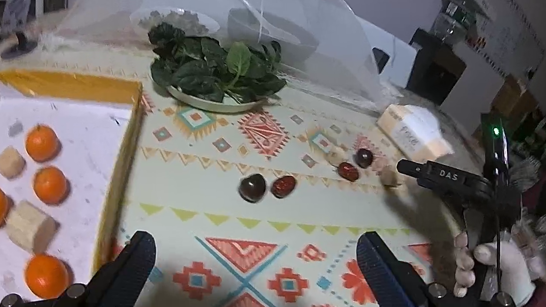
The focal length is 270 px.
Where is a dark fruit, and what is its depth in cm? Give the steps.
Pixel: (253, 187)
Edges: (240, 195), (265, 182)
Size in the image = sqrt((265 - 240)^2 + (195 - 182)^2) = 28 px
Physical size ≈ 2.8 cm
Depth = focal length * physical size / size in the image = 270 * 2.8 / 28 = 27.0 cm
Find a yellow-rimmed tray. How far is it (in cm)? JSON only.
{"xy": [93, 114], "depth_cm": 27.1}
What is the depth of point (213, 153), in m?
0.298
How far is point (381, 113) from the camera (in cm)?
49.8
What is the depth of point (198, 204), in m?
0.244
